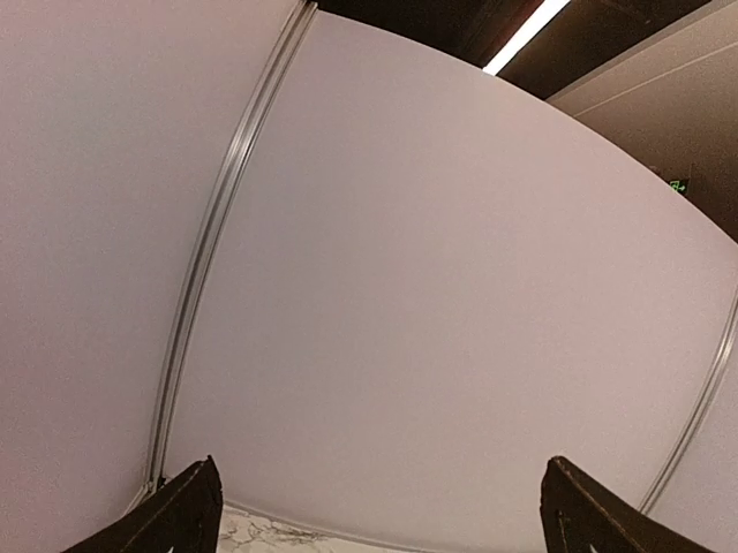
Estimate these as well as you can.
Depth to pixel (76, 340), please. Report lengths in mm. 308 mm
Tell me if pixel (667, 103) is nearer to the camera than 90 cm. No
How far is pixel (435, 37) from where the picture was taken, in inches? 83.9 in
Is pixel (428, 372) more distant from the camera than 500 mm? Yes
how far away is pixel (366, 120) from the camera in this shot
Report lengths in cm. 59.8 cm
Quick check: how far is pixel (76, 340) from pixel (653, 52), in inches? 67.6 in
